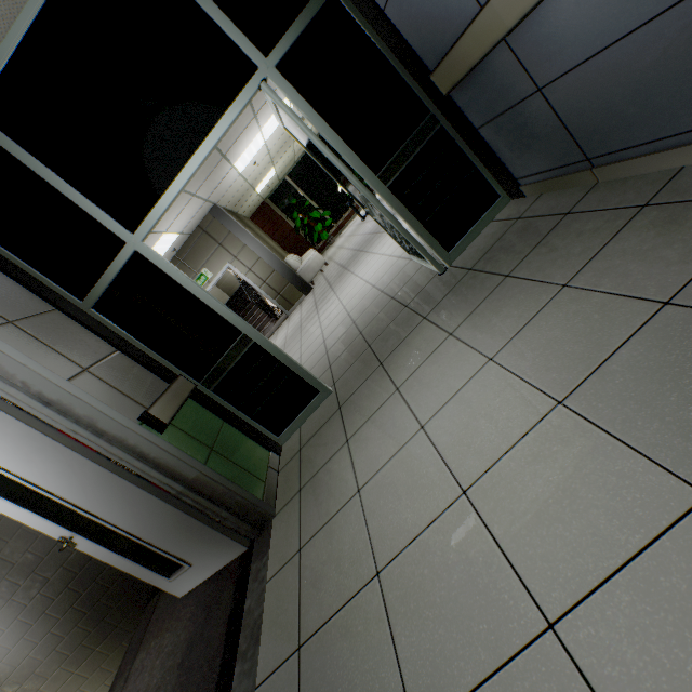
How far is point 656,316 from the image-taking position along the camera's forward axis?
1224 mm

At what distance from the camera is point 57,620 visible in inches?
137

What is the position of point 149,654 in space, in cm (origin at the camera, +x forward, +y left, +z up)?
(259, 147, -231)

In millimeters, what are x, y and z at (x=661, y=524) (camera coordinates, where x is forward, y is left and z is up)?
(855, -779, -442)

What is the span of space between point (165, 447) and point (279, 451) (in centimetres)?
115

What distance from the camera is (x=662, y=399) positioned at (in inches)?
40.8

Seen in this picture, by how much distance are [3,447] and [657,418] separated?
10.5ft

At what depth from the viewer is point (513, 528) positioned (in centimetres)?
113

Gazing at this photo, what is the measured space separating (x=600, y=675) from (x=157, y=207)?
3.24 m

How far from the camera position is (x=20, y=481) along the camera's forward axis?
7.30 feet

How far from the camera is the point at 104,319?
9.18ft

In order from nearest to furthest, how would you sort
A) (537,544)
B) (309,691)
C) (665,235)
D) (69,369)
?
(537,544)
(309,691)
(665,235)
(69,369)

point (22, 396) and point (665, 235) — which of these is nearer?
point (665, 235)

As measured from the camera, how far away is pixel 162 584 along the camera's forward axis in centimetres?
274

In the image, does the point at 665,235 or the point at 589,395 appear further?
the point at 665,235

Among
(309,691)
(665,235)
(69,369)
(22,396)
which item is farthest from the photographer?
(69,369)

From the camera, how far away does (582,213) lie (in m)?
1.99

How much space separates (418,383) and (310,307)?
5843 millimetres

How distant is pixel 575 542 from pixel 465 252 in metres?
2.42

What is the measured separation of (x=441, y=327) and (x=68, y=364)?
2.48 m

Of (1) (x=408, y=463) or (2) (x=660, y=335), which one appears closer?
(2) (x=660, y=335)

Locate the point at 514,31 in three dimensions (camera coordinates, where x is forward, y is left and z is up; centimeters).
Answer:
(171, -83, 155)

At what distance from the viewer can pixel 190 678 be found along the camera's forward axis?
1979mm
